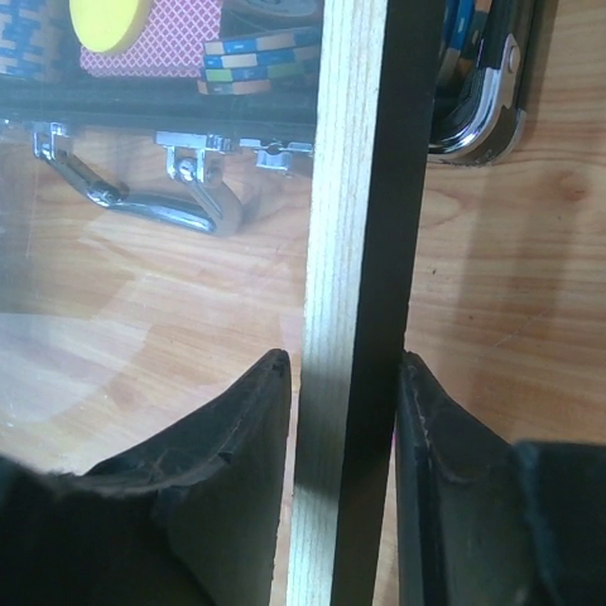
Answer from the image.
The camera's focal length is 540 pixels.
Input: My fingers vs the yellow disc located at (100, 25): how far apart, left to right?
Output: left by 9.4 centimetres
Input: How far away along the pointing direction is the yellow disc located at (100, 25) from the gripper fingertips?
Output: 13.3 centimetres
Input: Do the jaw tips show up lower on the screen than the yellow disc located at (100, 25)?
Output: yes
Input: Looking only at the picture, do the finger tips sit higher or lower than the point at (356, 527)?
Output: higher
